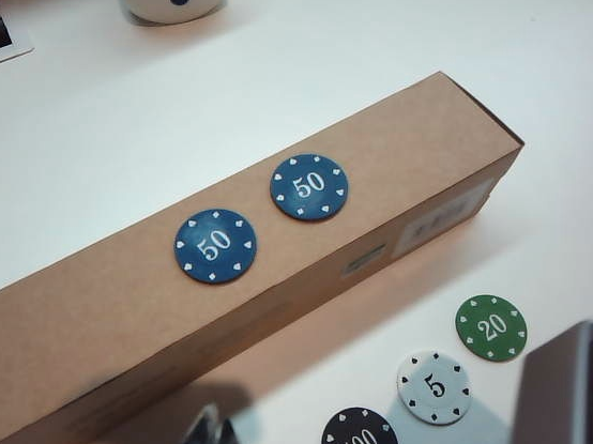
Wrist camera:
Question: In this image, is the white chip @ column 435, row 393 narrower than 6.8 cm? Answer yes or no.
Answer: Yes.

